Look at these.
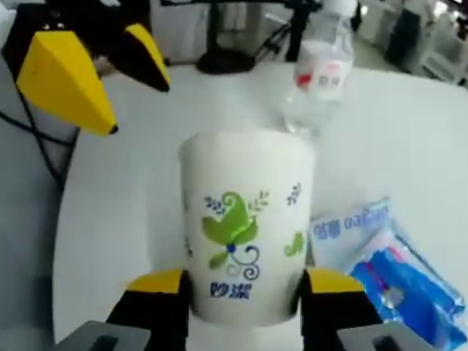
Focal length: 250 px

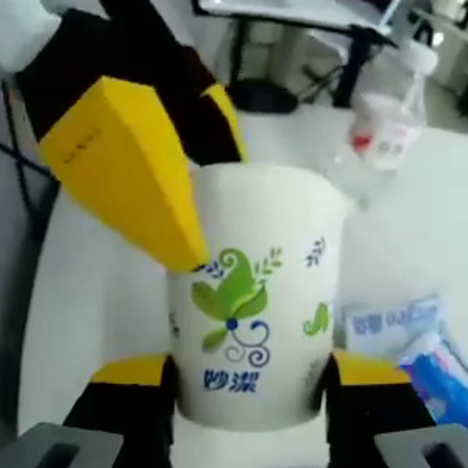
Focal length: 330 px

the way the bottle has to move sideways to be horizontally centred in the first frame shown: left.
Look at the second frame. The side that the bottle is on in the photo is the right.
